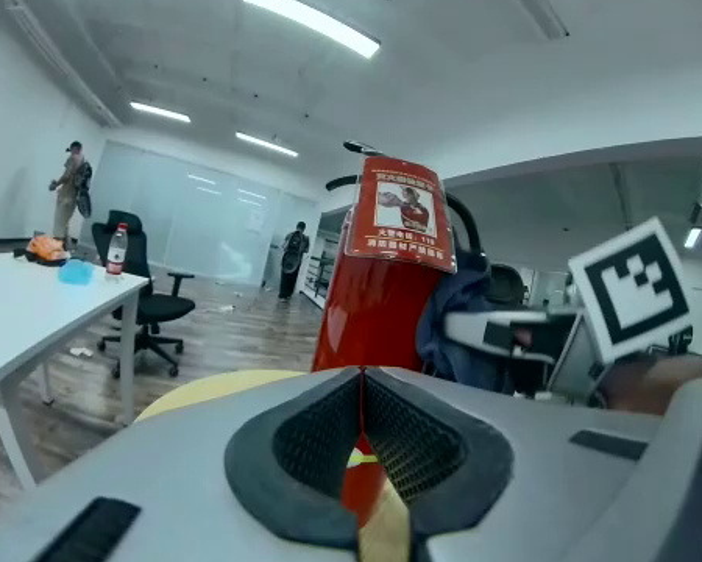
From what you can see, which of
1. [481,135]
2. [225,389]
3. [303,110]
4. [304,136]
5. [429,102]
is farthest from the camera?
[304,136]

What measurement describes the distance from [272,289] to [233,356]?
135.39 inches

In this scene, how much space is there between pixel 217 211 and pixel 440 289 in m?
5.550

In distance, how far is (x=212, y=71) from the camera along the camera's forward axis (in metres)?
2.866

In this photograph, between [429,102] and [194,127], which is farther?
[194,127]

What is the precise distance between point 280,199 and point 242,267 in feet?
5.901

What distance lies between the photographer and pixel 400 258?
7.69 inches

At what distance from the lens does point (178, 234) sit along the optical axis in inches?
171.20

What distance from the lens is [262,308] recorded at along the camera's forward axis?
3738 mm

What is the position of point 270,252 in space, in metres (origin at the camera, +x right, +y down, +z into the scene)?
(-1.852, -0.643, 5.259)

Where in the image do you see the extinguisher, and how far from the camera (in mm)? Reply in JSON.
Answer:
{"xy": [382, 283], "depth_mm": 216}

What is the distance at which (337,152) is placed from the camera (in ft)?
16.590

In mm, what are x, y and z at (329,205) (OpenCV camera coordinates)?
(-502, -1761, 5296)

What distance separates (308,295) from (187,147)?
4.359 metres

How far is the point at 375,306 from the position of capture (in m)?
0.221

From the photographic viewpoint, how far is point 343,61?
2.452m

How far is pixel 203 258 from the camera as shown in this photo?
464.0cm

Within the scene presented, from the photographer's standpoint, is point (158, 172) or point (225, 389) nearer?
point (225, 389)
